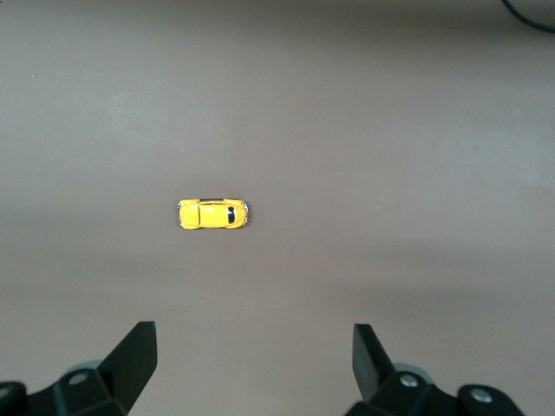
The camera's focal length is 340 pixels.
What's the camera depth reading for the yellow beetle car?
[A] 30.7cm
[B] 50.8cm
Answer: B
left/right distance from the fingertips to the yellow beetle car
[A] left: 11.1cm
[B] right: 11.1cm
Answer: A
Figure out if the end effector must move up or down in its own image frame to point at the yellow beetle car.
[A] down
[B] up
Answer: B
